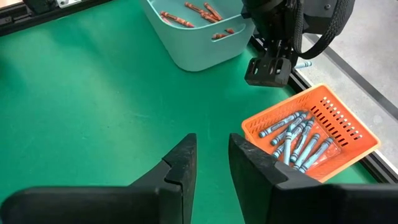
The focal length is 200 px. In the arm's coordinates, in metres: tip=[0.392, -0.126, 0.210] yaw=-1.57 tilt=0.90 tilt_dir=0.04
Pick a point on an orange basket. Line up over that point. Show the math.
Orange basket: pixel (323, 127)
Going straight down, the gripper lands at: (211, 198)
Offset right in the image ≈ 0.186 m
Offset up in the image ≈ 0.104 m
Image right, in the arm's axes = (cos(yaw), sin(yaw)) = (cos(-1.57), sin(-1.57)) = (0.001, -1.000)
Image up, in the arm's axes = (-sin(yaw), cos(yaw)) = (1.000, 0.001)
Move = offset right × image right + offset up × image up = 0.186 × (0.001, -1.000) + 0.104 × (1.000, 0.001) = (0.104, -0.186) m
Target = tip + move = (0.392, -0.126) + (0.104, -0.186) = (0.496, -0.312) m
Distance to move = √(0.104² + (-0.186)²) = 0.213 m
Lined up before the move (within 0.02 m)? 0.213 ≥ 0.02, so no
